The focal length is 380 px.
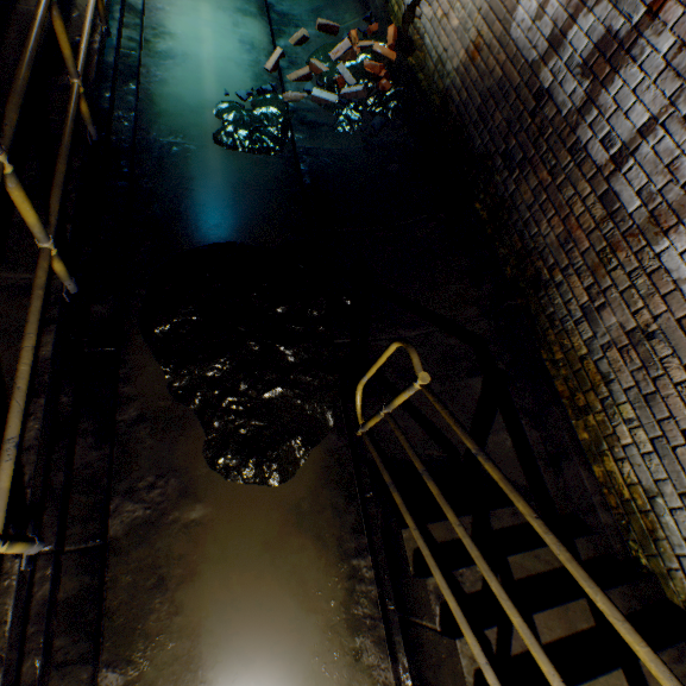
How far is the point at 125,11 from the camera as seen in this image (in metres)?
4.57

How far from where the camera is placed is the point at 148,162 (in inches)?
148

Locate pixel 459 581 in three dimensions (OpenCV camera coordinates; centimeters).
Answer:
(65, 134, 214)

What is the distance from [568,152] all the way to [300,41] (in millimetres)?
4300

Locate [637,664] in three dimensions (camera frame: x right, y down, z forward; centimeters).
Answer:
(143, 156, 188)

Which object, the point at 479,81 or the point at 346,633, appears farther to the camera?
the point at 479,81

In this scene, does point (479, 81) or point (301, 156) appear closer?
point (479, 81)

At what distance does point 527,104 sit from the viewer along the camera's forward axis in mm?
3076

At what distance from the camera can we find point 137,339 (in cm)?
291

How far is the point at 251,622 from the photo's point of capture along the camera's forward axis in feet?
7.58

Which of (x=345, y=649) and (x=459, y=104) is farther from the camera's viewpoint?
(x=459, y=104)

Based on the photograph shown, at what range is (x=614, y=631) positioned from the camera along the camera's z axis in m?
2.09

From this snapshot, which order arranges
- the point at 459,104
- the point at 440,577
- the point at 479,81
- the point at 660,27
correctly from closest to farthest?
the point at 440,577 → the point at 660,27 → the point at 479,81 → the point at 459,104

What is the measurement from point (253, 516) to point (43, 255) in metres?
1.96

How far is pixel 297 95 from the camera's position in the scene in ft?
15.3

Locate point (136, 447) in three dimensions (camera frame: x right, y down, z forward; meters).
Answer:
(-1.42, 0.72, 2.57)

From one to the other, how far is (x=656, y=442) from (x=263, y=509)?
249 centimetres

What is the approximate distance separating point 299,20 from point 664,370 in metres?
6.44

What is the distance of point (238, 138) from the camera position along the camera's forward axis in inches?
164

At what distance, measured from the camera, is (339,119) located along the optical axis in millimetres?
4592

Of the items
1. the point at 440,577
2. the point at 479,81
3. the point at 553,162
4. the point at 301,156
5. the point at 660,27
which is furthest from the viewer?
the point at 301,156

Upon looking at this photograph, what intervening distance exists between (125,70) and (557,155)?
4423mm

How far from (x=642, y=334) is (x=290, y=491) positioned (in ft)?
8.14
